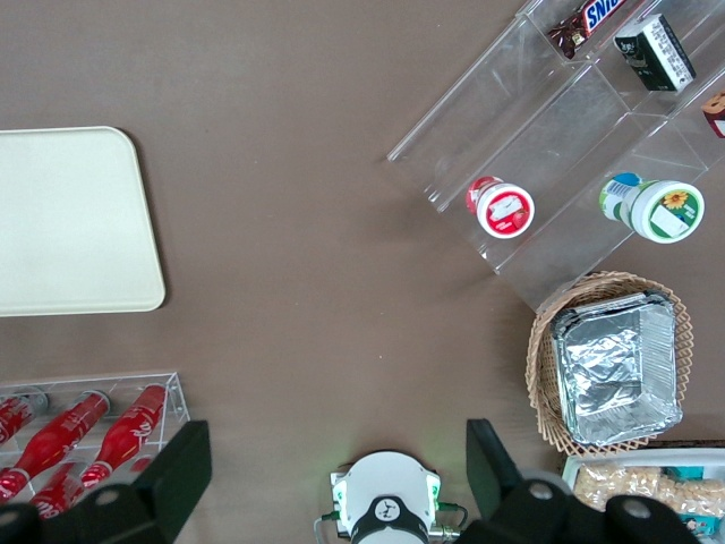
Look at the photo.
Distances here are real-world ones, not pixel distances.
The Euclidean distance from the spot at 504,281 to the spot at 647,333 measures 19.2 centimeters.
The camera sees the spot at 603,113 at a depth of 57.6 centimeters.
The distance between the lens and the spot at 504,281 is 65.3 centimeters.
From the spot at 556,329 to the spot at 560,418 it is 16.4 centimeters.
